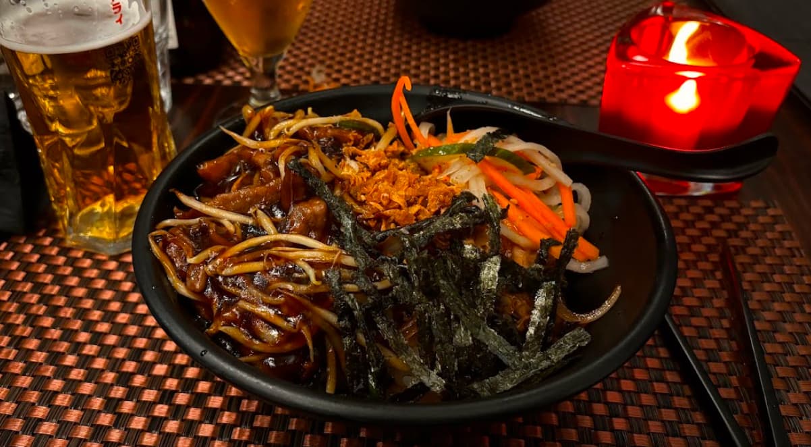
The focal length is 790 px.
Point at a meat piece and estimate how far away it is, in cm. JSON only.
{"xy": [233, 163], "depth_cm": 35.8}
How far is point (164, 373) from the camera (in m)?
0.342
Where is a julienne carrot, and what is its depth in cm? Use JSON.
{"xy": [538, 210], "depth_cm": 34.2}
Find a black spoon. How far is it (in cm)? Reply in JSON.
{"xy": [615, 148], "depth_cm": 35.0}
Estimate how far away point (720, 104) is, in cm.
40.6
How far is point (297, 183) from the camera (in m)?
0.336
